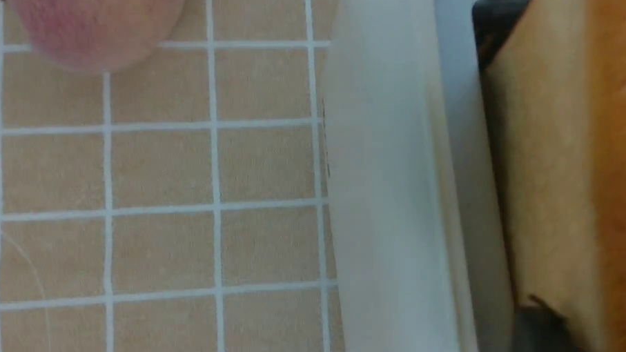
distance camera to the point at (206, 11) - 30 centimeters
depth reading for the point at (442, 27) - 14 centimeters
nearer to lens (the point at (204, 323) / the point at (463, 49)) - the point at (463, 49)
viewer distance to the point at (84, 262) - 28 centimeters
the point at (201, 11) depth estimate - 30 centimeters
